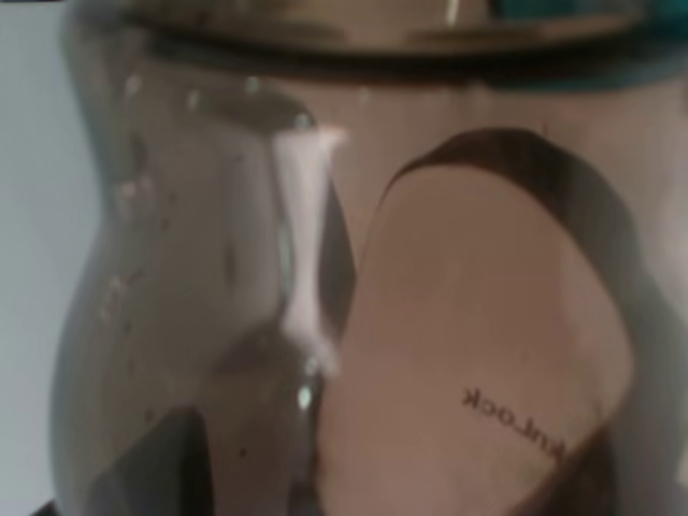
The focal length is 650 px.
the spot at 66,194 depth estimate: 33.3 cm
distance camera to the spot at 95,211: 34.0 cm
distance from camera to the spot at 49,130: 32.9 cm
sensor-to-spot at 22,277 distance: 32.2 cm
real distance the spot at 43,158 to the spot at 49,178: 1.0 cm
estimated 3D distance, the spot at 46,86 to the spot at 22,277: 9.5 cm
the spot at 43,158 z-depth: 32.8 cm
